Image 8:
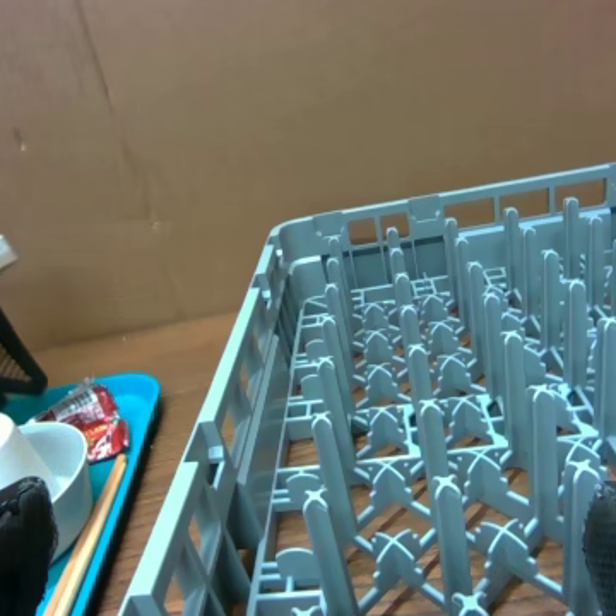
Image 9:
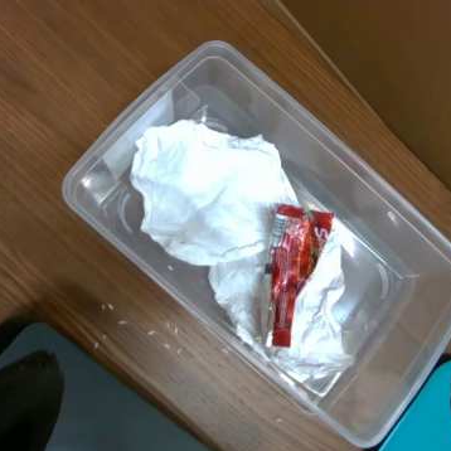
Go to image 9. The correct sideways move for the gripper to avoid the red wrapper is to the left.
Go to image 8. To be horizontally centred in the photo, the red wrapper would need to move right.
